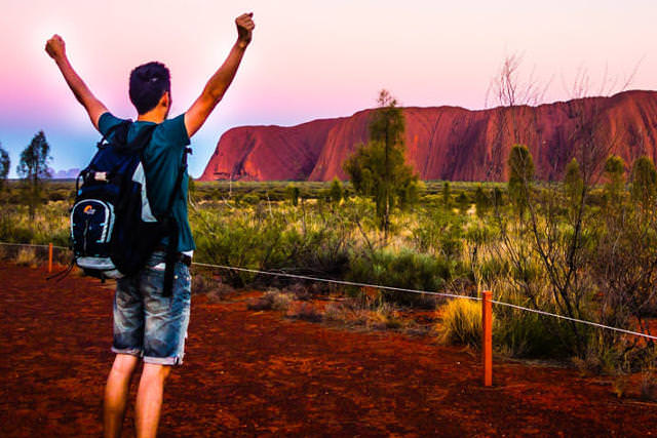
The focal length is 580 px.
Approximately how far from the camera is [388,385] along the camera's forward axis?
4820mm

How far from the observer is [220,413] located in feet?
13.6

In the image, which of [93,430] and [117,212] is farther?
[93,430]

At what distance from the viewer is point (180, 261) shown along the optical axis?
8.16 feet

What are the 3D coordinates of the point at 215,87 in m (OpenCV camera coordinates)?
(-0.47, -0.54, 2.38)

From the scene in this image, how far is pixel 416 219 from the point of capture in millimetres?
17188

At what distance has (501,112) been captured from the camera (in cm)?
572

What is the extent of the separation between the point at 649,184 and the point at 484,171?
5.69 feet

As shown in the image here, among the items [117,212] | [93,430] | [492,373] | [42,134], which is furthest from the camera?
[42,134]

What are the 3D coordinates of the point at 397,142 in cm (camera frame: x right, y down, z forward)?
(194, -216, 1622)

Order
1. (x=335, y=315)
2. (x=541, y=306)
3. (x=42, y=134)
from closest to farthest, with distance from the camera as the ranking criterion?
(x=541, y=306) → (x=335, y=315) → (x=42, y=134)

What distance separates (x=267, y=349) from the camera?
19.9 ft

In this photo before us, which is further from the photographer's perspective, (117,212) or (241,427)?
(241,427)

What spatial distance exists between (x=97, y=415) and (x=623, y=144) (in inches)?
196

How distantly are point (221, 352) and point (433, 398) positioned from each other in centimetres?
243

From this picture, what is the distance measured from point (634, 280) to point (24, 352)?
6125 mm

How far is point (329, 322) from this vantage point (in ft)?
24.5

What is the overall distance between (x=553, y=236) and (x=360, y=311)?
297cm

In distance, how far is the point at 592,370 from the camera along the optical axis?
5.19 metres

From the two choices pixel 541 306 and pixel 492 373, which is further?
pixel 541 306

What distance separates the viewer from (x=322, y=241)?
1073 cm

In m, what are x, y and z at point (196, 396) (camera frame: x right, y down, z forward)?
(-1.03, 1.39, 4.53)

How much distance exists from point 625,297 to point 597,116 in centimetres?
175
